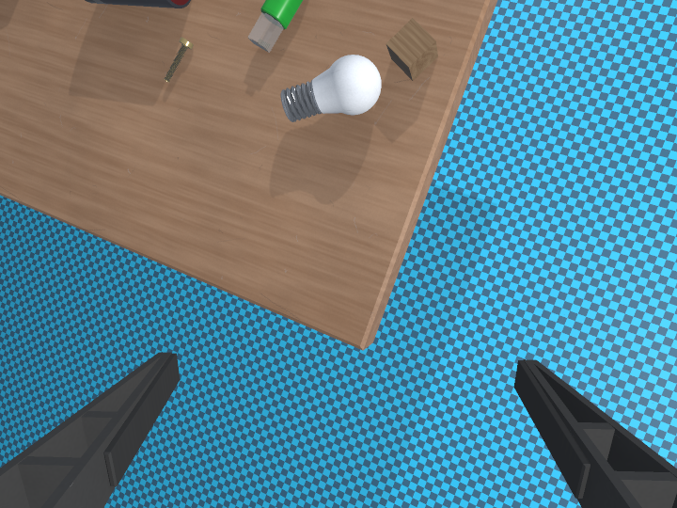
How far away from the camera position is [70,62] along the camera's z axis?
28.8 cm

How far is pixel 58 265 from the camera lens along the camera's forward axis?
123.5cm

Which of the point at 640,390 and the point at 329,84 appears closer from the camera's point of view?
the point at 329,84

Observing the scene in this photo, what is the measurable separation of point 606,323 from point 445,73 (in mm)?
830

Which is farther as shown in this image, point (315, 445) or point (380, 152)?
point (315, 445)

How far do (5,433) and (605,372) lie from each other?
1.50 m

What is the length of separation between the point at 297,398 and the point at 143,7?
0.90 metres

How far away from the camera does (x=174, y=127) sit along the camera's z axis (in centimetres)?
26.6

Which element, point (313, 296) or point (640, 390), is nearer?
point (313, 296)

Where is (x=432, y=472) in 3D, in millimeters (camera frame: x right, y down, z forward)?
(195, 456, 958)

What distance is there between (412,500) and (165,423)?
61.1 cm

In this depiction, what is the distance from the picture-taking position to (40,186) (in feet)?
0.96

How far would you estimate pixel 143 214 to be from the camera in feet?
0.89

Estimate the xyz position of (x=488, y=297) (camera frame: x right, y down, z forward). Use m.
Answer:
(0.306, 0.089, 0.938)

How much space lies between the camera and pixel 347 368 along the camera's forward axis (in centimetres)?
101.3

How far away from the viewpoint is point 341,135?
9.40 inches

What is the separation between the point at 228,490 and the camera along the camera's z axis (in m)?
1.08
